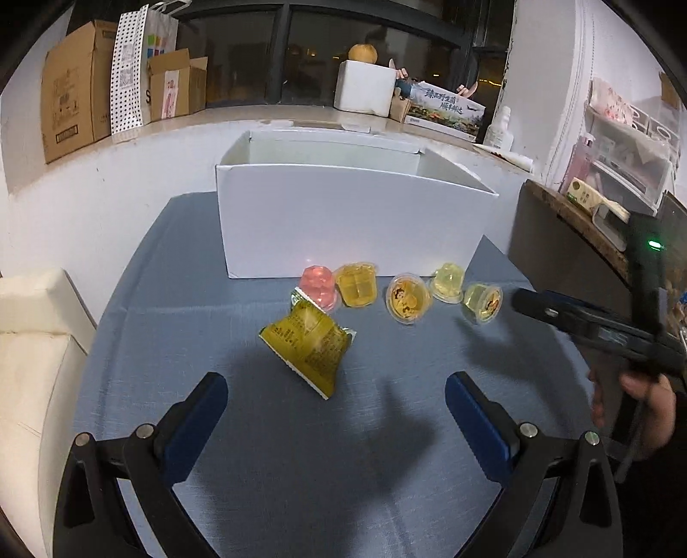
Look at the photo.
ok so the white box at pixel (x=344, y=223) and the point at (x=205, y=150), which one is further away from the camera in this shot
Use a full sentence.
Comparing the point at (x=205, y=150) and the white box at pixel (x=344, y=223), the more distant object is the point at (x=205, y=150).
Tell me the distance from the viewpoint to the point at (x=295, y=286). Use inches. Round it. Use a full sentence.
In camera coordinates, the point at (x=295, y=286) has a depth of 10 inches.
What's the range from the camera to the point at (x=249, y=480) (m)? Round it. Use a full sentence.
In this image, the depth of the point at (x=249, y=480) is roughly 0.13 meters.
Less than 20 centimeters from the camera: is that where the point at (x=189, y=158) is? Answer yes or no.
no
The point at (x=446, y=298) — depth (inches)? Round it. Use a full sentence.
Measured from the camera, the point at (x=446, y=298) is 11 inches away.
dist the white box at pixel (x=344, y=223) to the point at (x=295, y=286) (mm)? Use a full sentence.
The segment joining the white box at pixel (x=344, y=223) and the point at (x=295, y=286) has a length of 80 millimeters.
